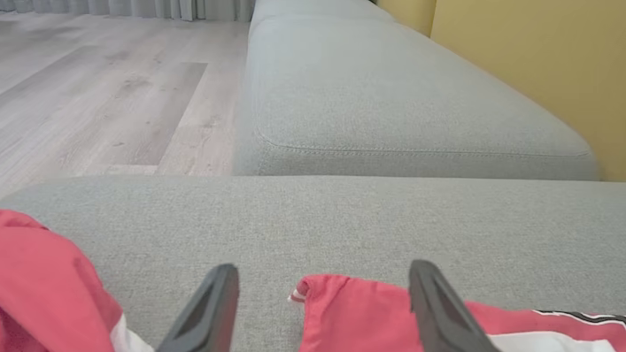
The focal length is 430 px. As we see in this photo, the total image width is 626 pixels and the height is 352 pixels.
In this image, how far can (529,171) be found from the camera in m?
0.639

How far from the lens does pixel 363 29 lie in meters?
1.309

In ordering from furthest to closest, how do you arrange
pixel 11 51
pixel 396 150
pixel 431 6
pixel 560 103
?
1. pixel 11 51
2. pixel 431 6
3. pixel 560 103
4. pixel 396 150

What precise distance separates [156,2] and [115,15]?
33.7cm

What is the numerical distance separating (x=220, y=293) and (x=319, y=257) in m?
0.219

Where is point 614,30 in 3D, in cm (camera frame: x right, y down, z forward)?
(49.6, -23.9, 72.5)

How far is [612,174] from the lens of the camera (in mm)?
695

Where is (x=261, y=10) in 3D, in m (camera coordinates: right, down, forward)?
(-0.207, -0.669, 1.870)

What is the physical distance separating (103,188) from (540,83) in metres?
0.853

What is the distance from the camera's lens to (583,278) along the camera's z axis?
0.292 m

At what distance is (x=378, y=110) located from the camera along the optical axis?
2.220ft

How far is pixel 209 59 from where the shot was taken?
8.086 ft

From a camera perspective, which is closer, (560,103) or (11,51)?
(560,103)

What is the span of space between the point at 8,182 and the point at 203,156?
0.513 m

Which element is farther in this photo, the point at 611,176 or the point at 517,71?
the point at 517,71

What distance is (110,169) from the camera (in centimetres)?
123.5

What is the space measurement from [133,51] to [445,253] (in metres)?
2.536

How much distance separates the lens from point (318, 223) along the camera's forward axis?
35.0 cm

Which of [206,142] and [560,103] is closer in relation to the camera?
[560,103]

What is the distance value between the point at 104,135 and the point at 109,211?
47.33 inches

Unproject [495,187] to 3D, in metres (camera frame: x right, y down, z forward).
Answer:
(0.185, 0.012, 0.436)

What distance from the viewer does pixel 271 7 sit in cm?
180.1

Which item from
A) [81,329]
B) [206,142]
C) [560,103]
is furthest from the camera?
[206,142]
